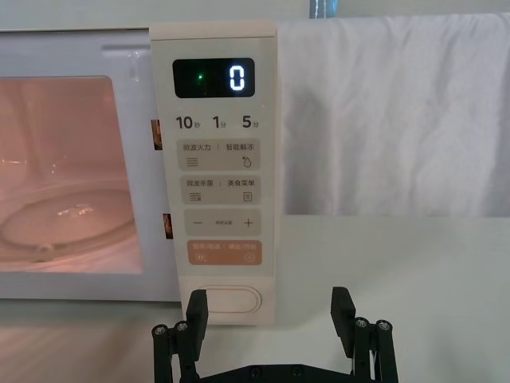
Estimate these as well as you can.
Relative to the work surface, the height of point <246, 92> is 209mm.
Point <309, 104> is 163mm above the work surface.
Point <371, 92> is 183mm above the work surface.
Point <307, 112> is 149mm above the work surface.
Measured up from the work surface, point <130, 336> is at 0mm.
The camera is 226mm above the work surface.
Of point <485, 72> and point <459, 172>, point <459, 172> is lower.
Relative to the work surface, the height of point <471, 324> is 0mm.
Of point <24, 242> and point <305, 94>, point <24, 242> is lower.
